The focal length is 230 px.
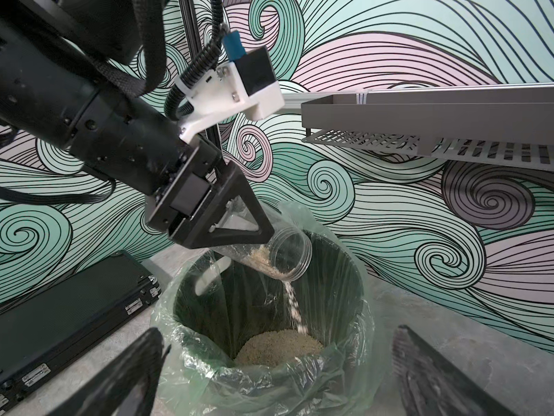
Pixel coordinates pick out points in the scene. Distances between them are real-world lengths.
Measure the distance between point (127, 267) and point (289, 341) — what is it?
1.471 ft

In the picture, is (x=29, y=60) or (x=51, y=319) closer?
(x=29, y=60)

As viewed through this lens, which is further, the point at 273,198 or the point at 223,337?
the point at 273,198

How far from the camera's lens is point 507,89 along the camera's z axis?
32.3 centimetres

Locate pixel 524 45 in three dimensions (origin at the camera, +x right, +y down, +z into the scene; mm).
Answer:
(328, -202, 313)

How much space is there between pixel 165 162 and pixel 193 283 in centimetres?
16.3

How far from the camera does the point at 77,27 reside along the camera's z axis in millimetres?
116

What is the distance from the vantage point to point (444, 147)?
282 mm

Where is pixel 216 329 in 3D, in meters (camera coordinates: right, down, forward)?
(-0.083, 0.156, 0.321)

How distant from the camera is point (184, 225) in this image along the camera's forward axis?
159mm

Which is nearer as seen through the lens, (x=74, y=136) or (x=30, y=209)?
(x=74, y=136)

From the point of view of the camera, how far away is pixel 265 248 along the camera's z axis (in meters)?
0.238

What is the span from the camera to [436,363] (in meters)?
0.074

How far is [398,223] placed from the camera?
522 millimetres

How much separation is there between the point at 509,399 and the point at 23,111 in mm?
627

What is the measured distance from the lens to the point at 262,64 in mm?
178

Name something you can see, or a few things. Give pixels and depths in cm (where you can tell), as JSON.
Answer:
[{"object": "clear lidless jar", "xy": [278, 256]}, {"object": "clear liner", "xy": [257, 382]}, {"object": "thin stream", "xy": [293, 305], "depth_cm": 39.3}]

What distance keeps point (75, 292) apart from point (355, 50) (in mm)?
773
